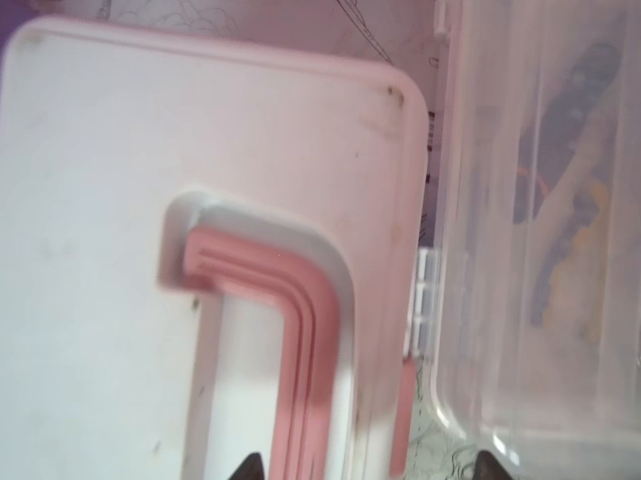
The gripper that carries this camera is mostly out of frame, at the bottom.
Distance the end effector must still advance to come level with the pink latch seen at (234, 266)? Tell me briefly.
Approximately 3.8 cm.
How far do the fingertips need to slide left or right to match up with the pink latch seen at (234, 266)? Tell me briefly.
Just about 4.4 cm left.
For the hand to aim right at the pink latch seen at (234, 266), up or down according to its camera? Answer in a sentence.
It has to go up to point at the pink latch seen at (234, 266).
